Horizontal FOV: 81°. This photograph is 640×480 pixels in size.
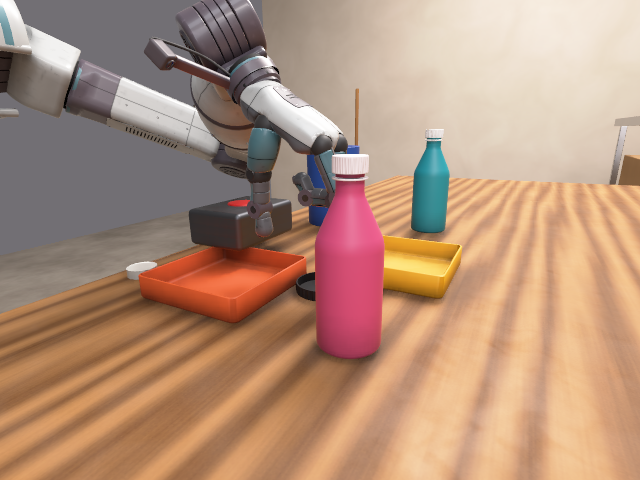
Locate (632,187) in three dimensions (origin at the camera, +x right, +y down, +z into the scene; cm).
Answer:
(103.5, -17.4, 123.5)

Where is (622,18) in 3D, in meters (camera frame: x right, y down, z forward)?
(2.022, -1.480, 2.490)

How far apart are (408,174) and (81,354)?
10.954 feet

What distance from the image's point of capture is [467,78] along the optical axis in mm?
3011

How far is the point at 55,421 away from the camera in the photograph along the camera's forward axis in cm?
25.7

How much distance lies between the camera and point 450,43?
9.862ft

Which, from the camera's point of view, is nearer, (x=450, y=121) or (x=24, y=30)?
(x=24, y=30)

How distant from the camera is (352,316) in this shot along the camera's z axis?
30.8 centimetres

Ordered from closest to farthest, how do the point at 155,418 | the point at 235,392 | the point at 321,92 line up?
the point at 155,418 → the point at 235,392 → the point at 321,92

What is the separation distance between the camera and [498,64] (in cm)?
288.7

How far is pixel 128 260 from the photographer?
2.893 metres

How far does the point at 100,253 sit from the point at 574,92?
12.675 ft

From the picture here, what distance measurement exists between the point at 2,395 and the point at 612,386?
0.466 metres

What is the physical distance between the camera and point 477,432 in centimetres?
24.3

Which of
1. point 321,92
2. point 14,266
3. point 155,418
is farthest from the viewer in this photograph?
point 321,92

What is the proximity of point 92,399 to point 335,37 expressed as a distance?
3743 mm

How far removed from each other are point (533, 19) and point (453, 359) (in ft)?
10.748

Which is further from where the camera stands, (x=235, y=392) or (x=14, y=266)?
(x=14, y=266)

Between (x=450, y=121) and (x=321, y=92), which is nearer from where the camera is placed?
(x=450, y=121)

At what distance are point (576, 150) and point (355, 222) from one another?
10.492 feet

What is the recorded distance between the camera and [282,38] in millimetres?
3688

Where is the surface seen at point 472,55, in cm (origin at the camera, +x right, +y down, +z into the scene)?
(120.9, -146.3, 295.4)

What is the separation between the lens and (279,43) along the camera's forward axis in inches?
146.31
